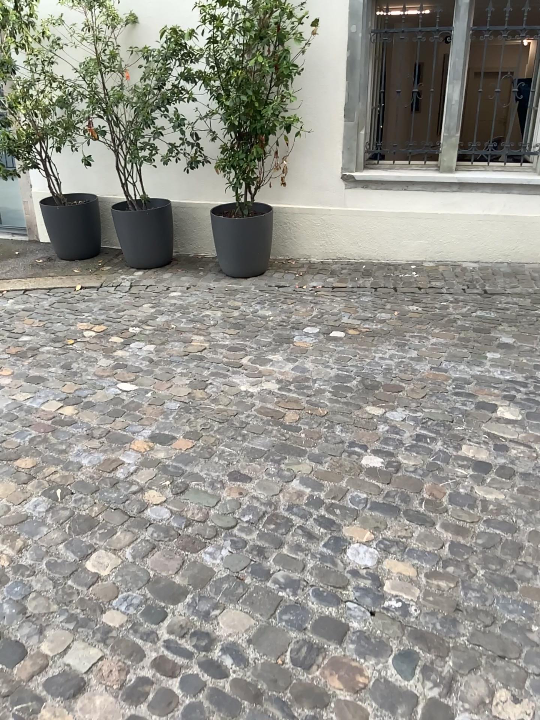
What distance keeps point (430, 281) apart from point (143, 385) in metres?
2.71

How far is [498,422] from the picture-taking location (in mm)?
2781

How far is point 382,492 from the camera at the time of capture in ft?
7.69

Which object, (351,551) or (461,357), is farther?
(461,357)

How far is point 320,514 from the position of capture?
7.33 ft

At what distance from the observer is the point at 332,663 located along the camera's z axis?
1656 mm

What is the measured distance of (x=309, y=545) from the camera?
6.84 feet

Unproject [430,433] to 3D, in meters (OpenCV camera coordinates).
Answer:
(0.74, 0.37, 2.73)

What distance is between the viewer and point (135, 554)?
2.08 meters

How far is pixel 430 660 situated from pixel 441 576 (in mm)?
322

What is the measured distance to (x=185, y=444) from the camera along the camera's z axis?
271 centimetres

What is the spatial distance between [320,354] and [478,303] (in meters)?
1.46

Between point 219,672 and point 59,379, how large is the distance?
2149mm

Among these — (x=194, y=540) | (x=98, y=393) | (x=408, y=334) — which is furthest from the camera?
(x=408, y=334)

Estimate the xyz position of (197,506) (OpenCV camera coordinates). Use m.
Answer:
(-0.28, 0.60, 2.31)

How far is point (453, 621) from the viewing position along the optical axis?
69.4 inches

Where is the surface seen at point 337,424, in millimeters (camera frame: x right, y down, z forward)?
(324, 342, 2826)

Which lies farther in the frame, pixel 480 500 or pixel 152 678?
pixel 480 500

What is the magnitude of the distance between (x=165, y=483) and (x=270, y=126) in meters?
3.09

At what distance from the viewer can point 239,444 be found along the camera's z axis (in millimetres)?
2701

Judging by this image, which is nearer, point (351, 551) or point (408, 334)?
point (351, 551)

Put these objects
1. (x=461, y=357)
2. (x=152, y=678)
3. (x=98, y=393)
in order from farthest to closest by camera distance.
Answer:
1. (x=461, y=357)
2. (x=98, y=393)
3. (x=152, y=678)

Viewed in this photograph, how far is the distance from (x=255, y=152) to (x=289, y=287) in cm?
111
